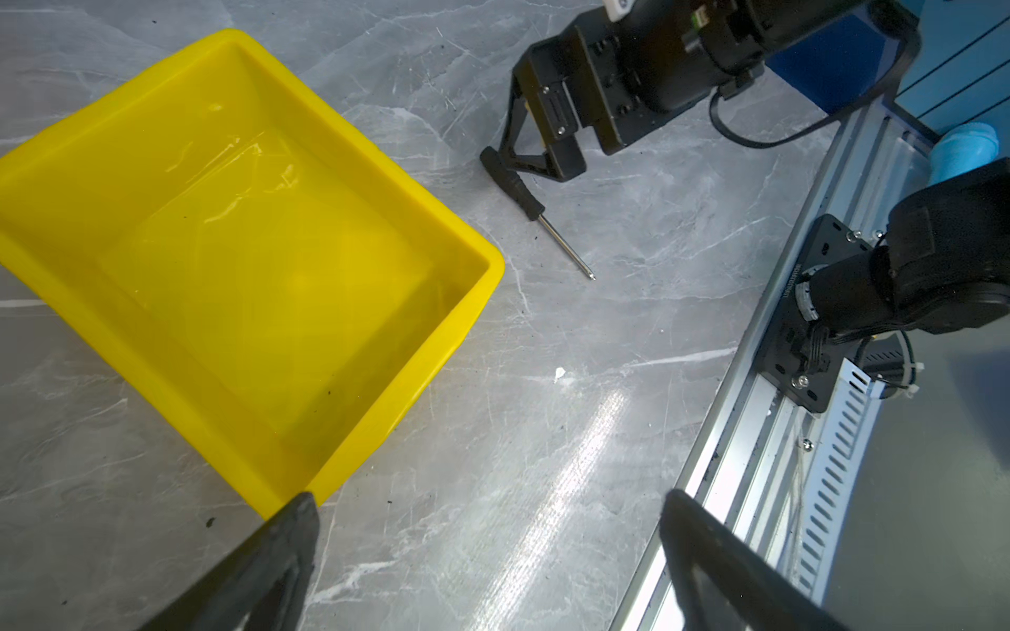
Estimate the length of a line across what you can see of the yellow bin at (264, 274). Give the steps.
Real size ~ 24.5 cm
Edges: (91, 104), (407, 409)
Size in the image = sqrt((407 - 91)**2 + (409 - 104)**2) = 439 px
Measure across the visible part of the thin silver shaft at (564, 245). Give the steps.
Real size ~ 7.2 cm
Edges: (539, 216), (594, 279)
Size in the image = sqrt((594 - 539)**2 + (279 - 216)**2) = 84 px
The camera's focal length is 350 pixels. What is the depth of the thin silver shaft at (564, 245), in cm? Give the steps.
Depth = focal length * real size / size in the image = 350 * 7.2 / 84 = 30.0 cm
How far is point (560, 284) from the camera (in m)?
0.306
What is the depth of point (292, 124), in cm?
27.0
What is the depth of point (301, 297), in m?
0.261
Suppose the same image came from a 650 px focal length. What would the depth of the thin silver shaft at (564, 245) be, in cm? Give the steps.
Depth = focal length * real size / size in the image = 650 * 7.2 / 84 = 55.7 cm
